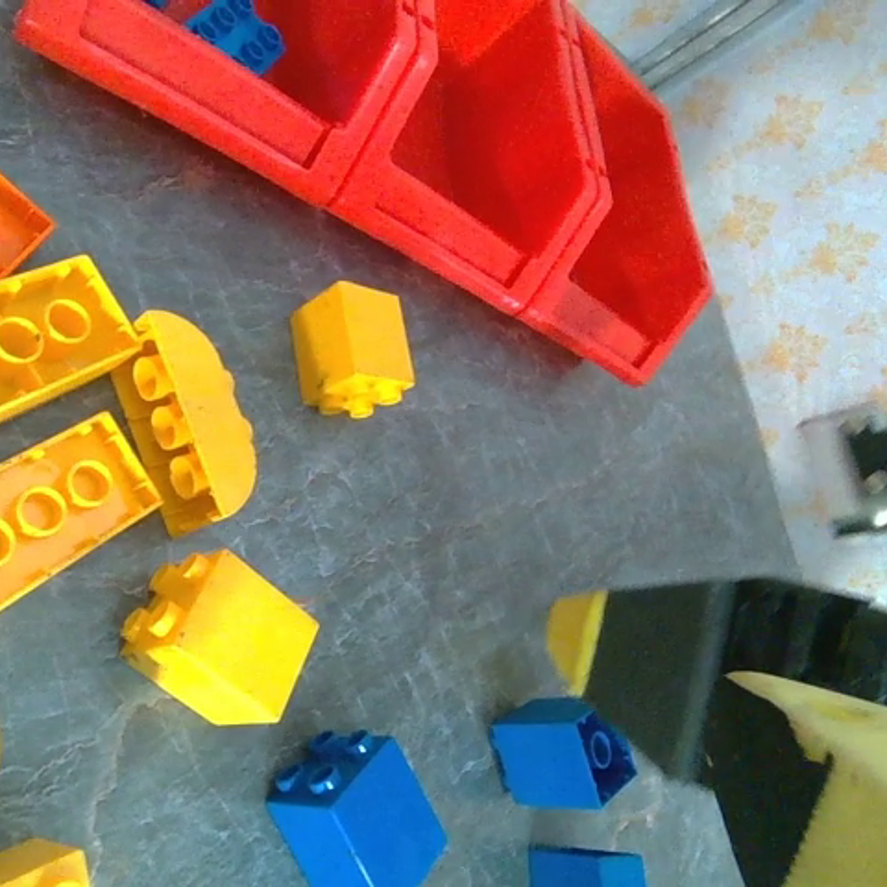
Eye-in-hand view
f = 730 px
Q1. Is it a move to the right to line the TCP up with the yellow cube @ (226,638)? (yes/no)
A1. no

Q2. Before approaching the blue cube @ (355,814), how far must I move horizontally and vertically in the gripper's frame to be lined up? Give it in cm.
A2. The alignment correction needed for the blue cube @ (355,814) in the tool frame is 0.3 centimeters to the right and 10.9 centimeters down.

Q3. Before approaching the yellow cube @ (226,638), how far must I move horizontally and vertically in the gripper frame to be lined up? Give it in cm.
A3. Shift 3.2 centimeters to the left and 5.8 centimeters down.

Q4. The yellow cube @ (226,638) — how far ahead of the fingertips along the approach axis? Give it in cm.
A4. I'd say 8.2 centimeters.

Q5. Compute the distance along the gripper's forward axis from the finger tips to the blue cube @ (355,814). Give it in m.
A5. The blue cube @ (355,814): 0.068 meters.

